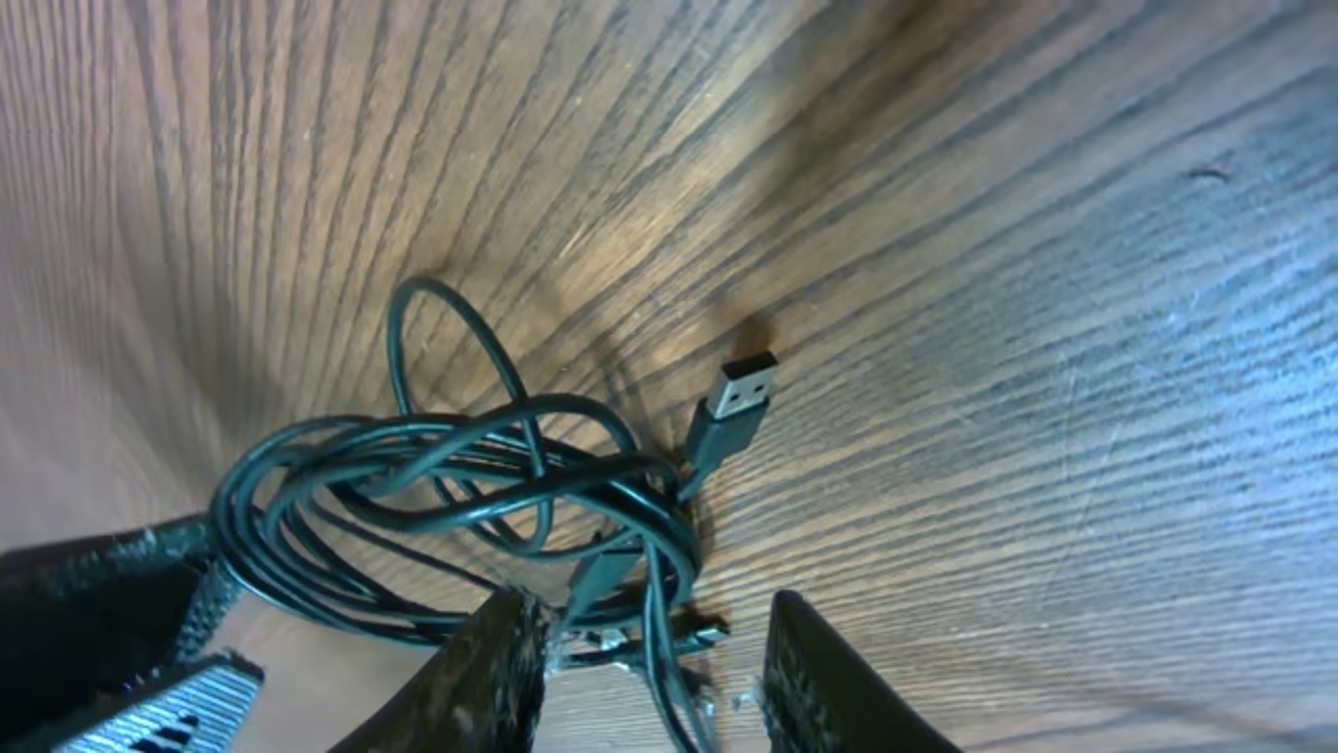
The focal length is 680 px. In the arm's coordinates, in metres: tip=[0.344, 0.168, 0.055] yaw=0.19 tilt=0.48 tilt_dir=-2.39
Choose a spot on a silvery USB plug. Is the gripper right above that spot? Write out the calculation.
Silvery USB plug: pixel (743, 392)
Going straight down, the gripper lands at: (789, 368)
Offset right in the image ≈ -0.008 m
Offset up in the image ≈ -0.004 m
Image right, in the arm's axes = (cos(yaw), sin(yaw)) = (cos(0.19), sin(0.19)) = (0.982, 0.189)
Image up, in the arm's axes = (-sin(yaw), cos(yaw)) = (-0.189, 0.982)
Move = offset right * image right + offset up * image up = -0.008 * (0.982, 0.189) + (-0.004) * (-0.189, 0.982) = (-0.007, -0.005) m
New position = tip + move = (0.344, 0.168) + (-0.007, -0.005) = (0.337, 0.163) m
Distance to move = sqrt((-0.007)^2 + (-0.005)^2) = 0.009 m
Lined up (within 0.02 m)? 0.009 < 0.02, so yes
